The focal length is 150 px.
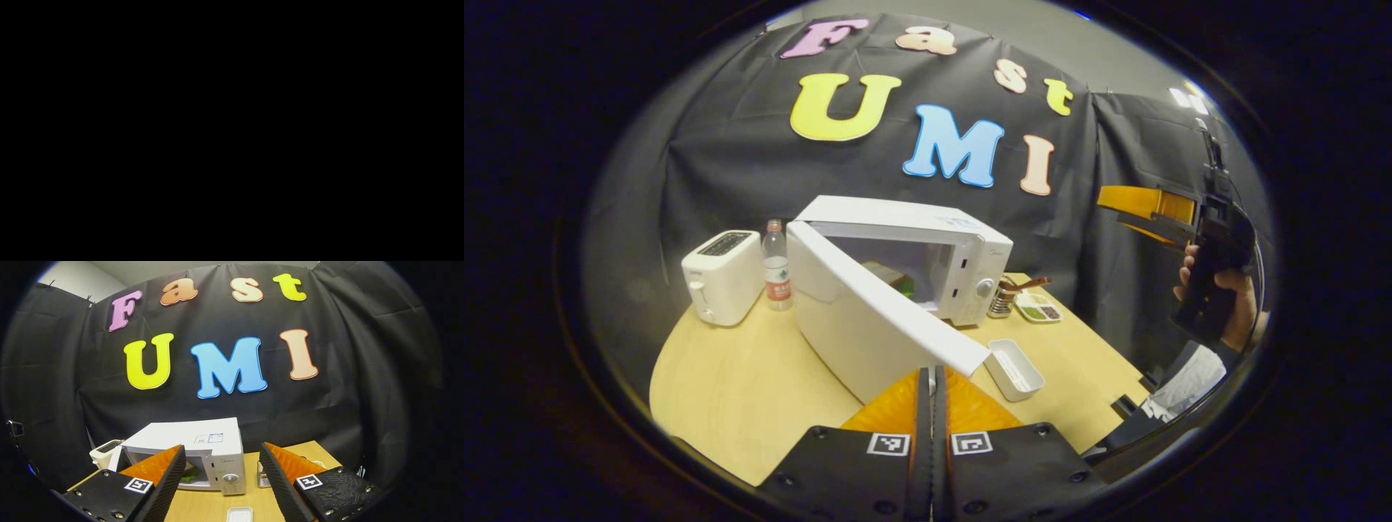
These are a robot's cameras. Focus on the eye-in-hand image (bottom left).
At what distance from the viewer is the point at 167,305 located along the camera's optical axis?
0.66 metres

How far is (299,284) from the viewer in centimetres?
67.1

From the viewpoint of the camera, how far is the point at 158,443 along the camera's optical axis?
15.91 inches

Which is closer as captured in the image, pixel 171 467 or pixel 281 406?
pixel 171 467

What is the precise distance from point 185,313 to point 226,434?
0.70m

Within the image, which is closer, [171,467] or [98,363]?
[171,467]

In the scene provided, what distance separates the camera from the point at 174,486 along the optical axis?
3.45 inches

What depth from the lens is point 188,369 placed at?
2.301 ft

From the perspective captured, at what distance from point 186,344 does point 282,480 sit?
2.449 ft

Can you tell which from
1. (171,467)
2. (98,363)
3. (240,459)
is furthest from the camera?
(98,363)

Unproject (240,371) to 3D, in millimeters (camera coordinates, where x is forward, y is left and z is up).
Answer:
(714, -42, 109)

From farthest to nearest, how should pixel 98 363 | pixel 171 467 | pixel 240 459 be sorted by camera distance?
1. pixel 98 363
2. pixel 240 459
3. pixel 171 467

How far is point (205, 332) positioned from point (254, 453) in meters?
0.74

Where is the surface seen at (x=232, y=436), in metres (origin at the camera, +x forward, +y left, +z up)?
(0.448, -0.004, -0.163)

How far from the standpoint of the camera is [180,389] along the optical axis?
0.71 metres

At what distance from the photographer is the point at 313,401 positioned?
0.72 metres

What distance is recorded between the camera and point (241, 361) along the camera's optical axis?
0.71m

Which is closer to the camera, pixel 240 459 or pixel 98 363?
pixel 240 459

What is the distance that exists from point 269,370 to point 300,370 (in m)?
0.17

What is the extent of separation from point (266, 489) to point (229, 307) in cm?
95.5

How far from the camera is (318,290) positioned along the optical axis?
0.65m

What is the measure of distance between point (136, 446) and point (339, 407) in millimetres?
987

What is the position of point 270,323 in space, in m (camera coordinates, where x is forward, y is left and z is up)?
(0.701, -0.211, 0.399)
